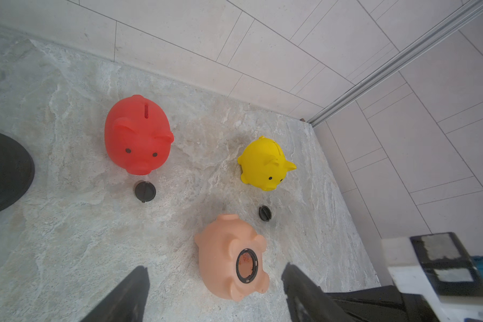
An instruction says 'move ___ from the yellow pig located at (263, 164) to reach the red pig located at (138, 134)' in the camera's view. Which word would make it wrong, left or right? Right
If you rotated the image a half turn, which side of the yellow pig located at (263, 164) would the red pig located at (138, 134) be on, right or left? Right
